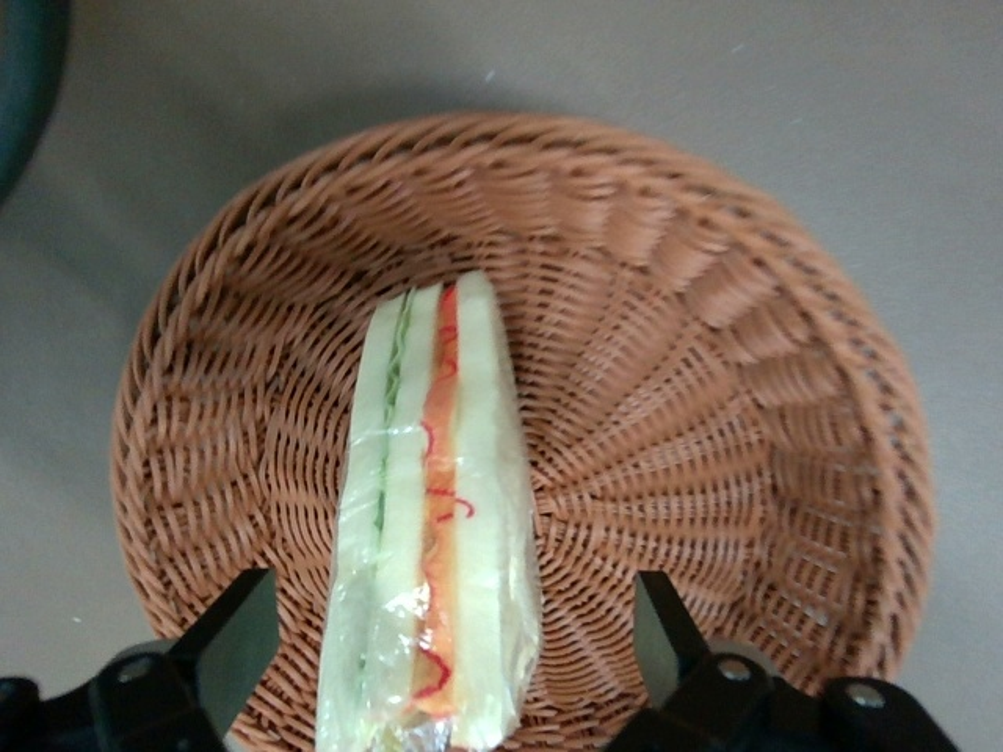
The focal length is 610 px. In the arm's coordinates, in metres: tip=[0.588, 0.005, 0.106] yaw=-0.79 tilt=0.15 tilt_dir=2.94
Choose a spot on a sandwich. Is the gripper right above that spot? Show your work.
Sandwich: pixel (431, 516)
Going straight down, the gripper lands at: (460, 578)
Error right in the picture ≈ -0.011 m
Error up in the picture ≈ 0.012 m
Picture right, in the arm's axes = (cos(yaw), sin(yaw)) = (cos(-0.79), sin(-0.79)) = (0.704, -0.710)
Picture up, in the arm's axes = (-sin(yaw), cos(yaw)) = (0.710, 0.704)
Move = error right · picture right + error up · picture up = -0.011 · (0.704, -0.710) + 0.012 · (0.710, 0.704) = (0.001, 0.016) m
Target = tip + move = (0.588, 0.005) + (0.001, 0.016) = (0.589, 0.021) m
Distance to move = √(0.001² + 0.016²) = 0.016 m
Lined up (within 0.02 m)? 0.016 < 0.02, so yes
